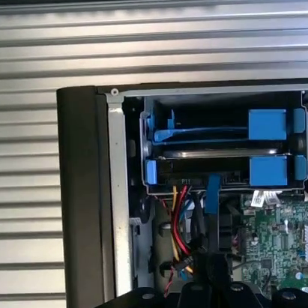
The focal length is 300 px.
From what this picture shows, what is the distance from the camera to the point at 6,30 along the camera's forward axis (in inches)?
15.45

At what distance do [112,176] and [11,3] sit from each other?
304mm

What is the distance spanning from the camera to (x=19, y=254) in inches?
15.78

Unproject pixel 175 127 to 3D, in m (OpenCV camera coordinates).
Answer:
(0.018, -0.021, 0.241)

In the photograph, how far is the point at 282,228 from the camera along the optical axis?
332 mm

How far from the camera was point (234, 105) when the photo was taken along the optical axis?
0.235 m

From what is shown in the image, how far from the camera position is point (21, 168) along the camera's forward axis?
15.67 inches

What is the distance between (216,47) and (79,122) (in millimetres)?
232

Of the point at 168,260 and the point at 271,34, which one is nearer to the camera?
the point at 168,260

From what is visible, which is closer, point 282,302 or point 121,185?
point 282,302

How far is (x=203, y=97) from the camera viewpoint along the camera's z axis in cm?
22.5

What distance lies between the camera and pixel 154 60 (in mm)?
372

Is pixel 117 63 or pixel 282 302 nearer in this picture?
pixel 282 302

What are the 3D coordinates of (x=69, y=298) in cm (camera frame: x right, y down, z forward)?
(-5.8, 10.0, 21.1)

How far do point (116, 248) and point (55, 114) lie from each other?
0.240 m

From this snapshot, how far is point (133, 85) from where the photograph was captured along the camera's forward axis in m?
0.199
